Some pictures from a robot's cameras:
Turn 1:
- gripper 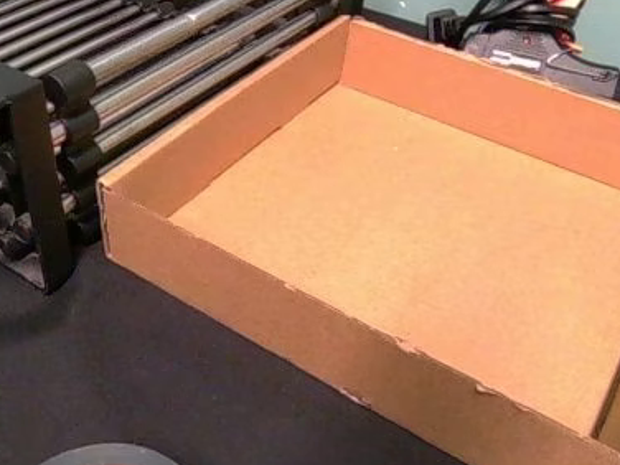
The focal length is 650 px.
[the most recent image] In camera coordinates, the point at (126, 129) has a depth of twenty-six centimetres.
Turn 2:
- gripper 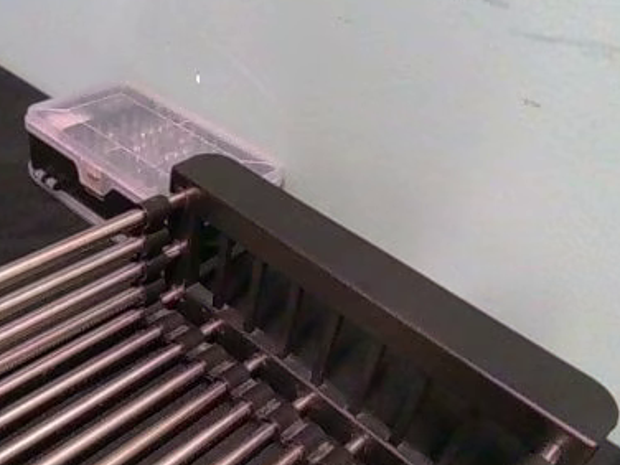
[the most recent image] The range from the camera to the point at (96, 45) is fifty centimetres.
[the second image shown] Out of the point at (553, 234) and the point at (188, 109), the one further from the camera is the point at (188, 109).
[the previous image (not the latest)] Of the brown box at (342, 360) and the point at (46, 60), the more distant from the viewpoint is the point at (46, 60).
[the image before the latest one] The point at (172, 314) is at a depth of twenty-five centimetres.
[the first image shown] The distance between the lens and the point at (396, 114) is thirty-eight centimetres.
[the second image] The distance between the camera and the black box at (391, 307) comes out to twenty-six centimetres.
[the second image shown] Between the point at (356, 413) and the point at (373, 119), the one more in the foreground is the point at (356, 413).
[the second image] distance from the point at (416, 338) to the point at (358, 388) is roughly five centimetres
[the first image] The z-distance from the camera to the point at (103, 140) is twenty-five centimetres.
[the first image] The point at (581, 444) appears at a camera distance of nineteen centimetres.
